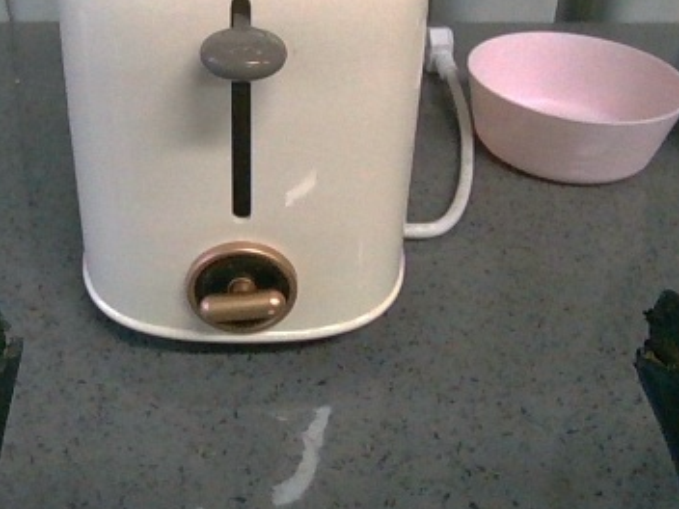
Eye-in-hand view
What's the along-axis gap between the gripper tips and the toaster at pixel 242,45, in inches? Approx. 4.6 inches.
